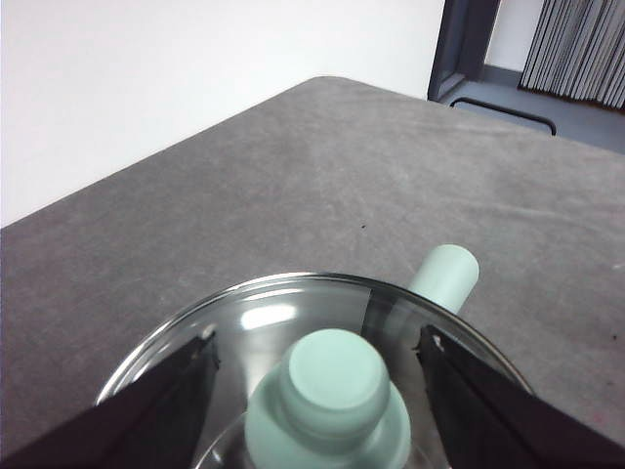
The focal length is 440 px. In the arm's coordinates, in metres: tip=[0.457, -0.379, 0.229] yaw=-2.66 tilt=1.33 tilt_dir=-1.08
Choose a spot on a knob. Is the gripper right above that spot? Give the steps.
Knob: at (331, 375)
Spot straight below the gripper: (323, 351)
Gap right in the image ≈ 0.003 m
Gap up in the image ≈ -0.008 m
Image right, in the arm's axes = (cos(yaw), sin(yaw)) = (cos(-2.66), sin(-2.66)) = (-0.886, -0.463)
Image up, in the arm's axes = (-sin(yaw), cos(yaw)) = (0.463, -0.886)
Move = gap right · image right + gap up · image up = 0.003 · (-0.886, -0.463) + (-0.008) · (0.463, -0.886) = (-0.006, 0.006) m
Target = tip + move = (0.457, -0.379) + (-0.006, 0.006) = (0.451, -0.373) m
Length of the move = √((-0.006)² + 0.006²) = 0.008 m
Lined up (within 0.02 m)? 0.008 < 0.02, so yes
